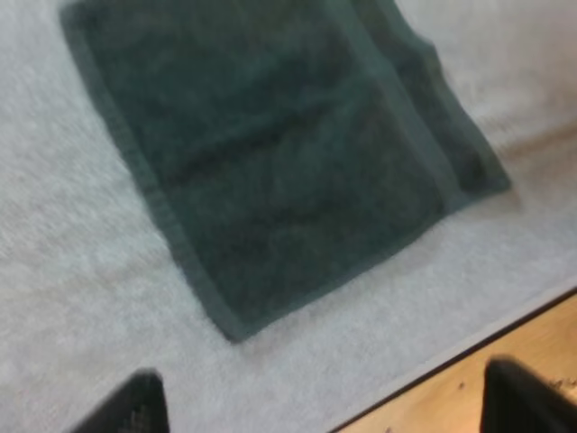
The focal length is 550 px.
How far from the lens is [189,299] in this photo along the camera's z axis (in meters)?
0.367

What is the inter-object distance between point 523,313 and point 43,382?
35.2 centimetres

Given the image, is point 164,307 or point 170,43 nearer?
point 164,307

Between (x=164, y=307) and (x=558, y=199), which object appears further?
(x=558, y=199)

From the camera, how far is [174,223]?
0.374m

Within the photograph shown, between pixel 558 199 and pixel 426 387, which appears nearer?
pixel 426 387

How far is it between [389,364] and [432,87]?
0.245m

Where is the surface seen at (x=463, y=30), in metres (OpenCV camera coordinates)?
(0.154, -0.185, 0.521)

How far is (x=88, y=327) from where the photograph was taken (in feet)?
1.124

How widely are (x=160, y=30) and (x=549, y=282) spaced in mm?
374

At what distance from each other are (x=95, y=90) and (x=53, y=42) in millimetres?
46

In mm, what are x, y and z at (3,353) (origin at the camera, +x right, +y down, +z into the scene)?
(-174, 74, 324)

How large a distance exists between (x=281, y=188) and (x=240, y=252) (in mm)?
59

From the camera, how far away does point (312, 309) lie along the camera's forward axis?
392mm

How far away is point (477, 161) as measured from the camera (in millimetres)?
473

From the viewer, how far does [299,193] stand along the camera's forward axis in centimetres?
40.8

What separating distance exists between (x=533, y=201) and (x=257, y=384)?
0.291m

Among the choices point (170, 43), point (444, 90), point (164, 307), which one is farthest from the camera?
point (444, 90)

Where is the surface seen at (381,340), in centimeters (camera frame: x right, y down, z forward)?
(5.9, 8.3, 40.0)

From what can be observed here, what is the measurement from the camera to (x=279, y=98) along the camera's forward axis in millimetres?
416

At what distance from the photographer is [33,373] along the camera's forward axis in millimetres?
325

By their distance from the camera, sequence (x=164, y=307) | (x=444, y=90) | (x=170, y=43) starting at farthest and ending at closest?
(x=444, y=90)
(x=170, y=43)
(x=164, y=307)

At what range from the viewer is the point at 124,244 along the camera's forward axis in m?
0.366
